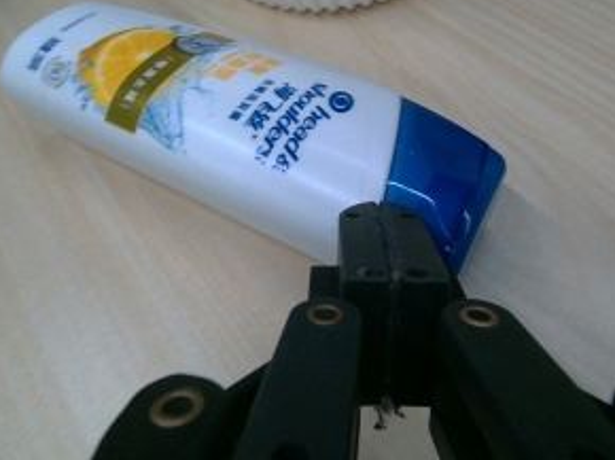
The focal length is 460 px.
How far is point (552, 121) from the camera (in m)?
0.16
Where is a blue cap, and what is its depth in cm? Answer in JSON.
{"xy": [448, 168], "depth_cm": 11.5}
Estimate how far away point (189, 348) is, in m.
0.13
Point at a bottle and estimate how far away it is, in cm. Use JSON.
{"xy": [276, 136], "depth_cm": 12.4}
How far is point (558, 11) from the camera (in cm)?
18.3
